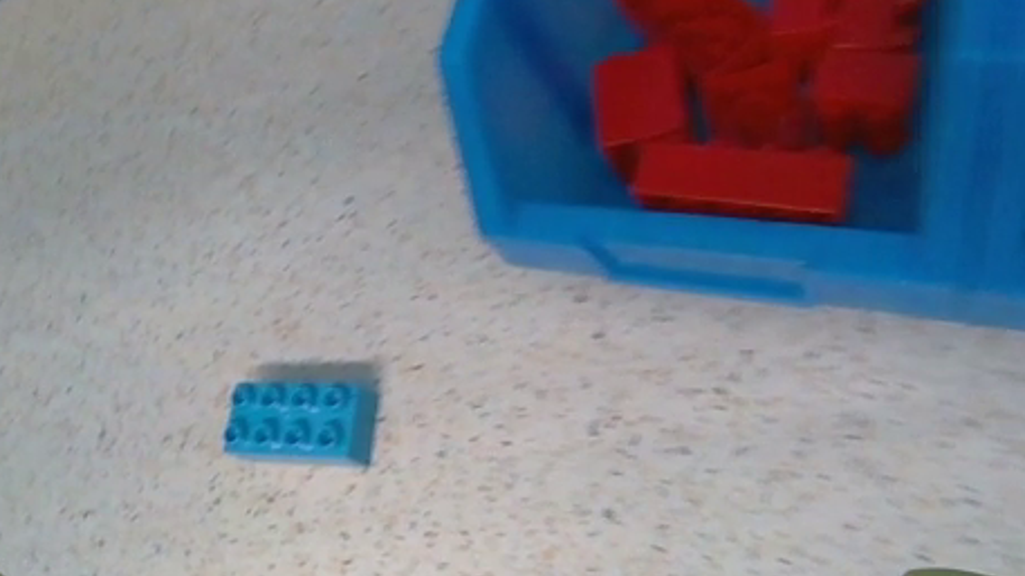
Prompt: Quick one: is the blue brick under 3 in wide?
[A] No
[B] Yes
Response: [B]

Prompt: What's the camera depth reading for the blue brick?
[A] 14.3 in
[B] 23.0 in
Response: [A]

